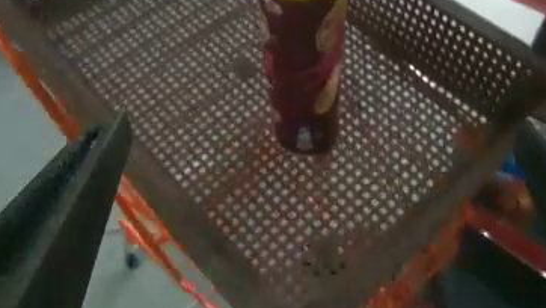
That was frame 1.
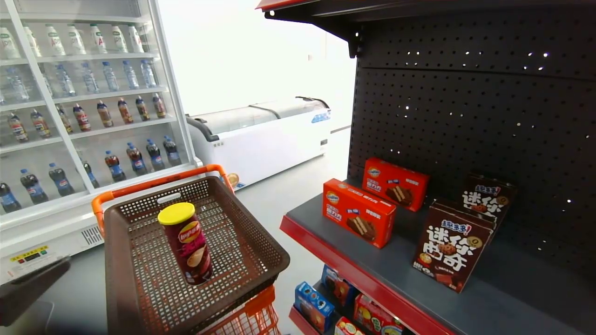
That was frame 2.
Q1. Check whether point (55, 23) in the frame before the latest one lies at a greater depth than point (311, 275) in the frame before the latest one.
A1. yes

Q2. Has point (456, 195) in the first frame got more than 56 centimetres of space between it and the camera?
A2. no

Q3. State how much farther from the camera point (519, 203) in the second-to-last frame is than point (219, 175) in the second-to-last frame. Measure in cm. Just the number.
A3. 21

